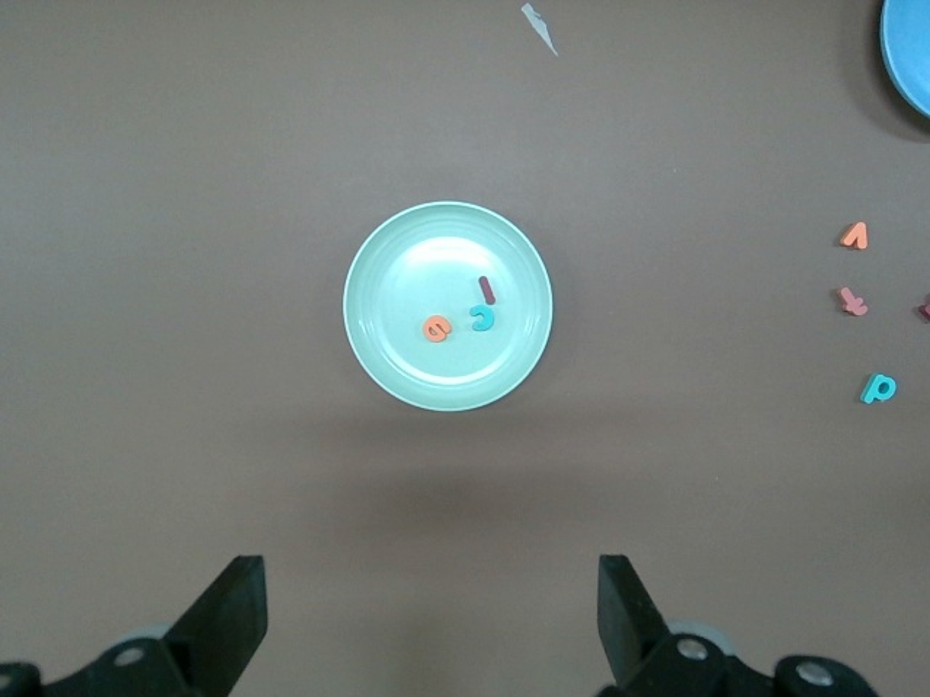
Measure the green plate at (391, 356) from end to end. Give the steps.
Physical size ≈ 19.6 cm
Edge pixels: (448, 202), (448, 411)
Apparent size = 411 − 202 = 209 px
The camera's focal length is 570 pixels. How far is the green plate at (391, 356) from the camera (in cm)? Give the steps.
Depth = focal length × physical size ÷ apparent size = 570 × 19.6 ÷ 209 = 53.5 cm
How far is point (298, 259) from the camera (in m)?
0.547
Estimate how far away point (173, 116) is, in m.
0.531
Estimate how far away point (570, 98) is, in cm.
52.7
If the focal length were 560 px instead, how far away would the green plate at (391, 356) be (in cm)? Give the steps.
Depth = focal length × physical size ÷ apparent size = 560 × 19.6 ÷ 209 = 52.5 cm
